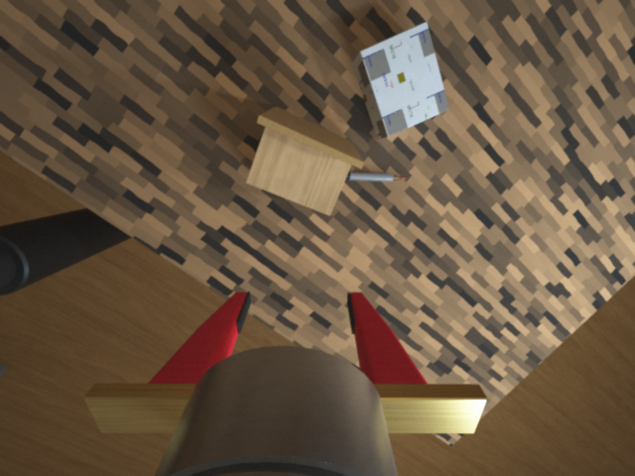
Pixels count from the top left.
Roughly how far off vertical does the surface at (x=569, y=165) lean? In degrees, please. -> approximately 90 deg
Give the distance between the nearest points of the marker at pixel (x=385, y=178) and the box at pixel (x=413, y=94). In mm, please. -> approximately 47 millimetres
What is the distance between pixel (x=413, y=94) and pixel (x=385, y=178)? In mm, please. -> approximately 109 millimetres
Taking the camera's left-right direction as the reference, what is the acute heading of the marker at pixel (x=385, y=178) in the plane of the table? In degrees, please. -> approximately 3 deg
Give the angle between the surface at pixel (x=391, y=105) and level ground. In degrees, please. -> approximately 0 deg
